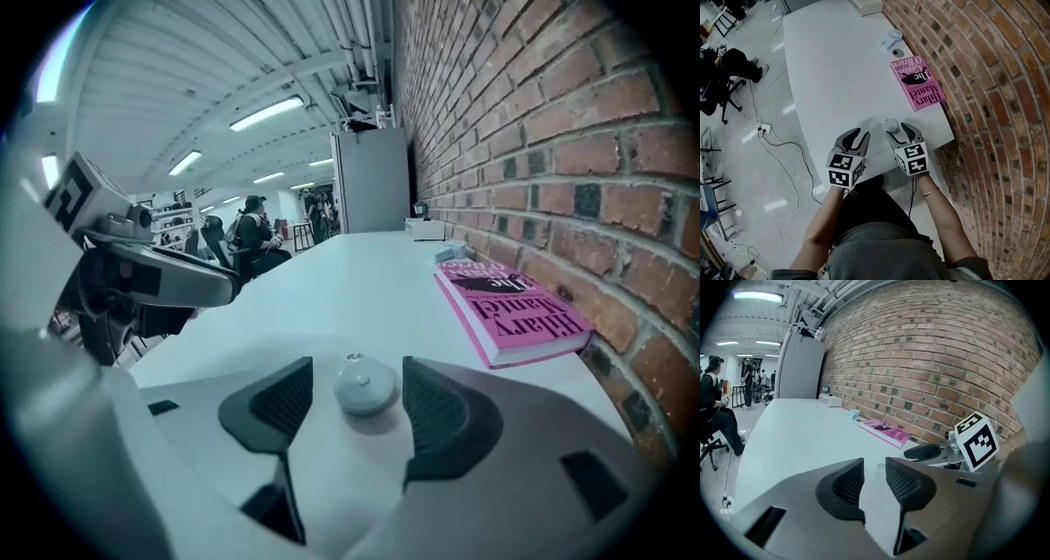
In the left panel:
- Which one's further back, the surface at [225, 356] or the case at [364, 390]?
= surface at [225, 356]
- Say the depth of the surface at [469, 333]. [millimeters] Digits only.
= 167
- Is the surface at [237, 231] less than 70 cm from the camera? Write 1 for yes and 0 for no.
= 0
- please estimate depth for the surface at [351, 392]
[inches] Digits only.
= 4.6
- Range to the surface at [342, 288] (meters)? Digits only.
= 0.317
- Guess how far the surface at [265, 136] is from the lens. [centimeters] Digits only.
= 271.2
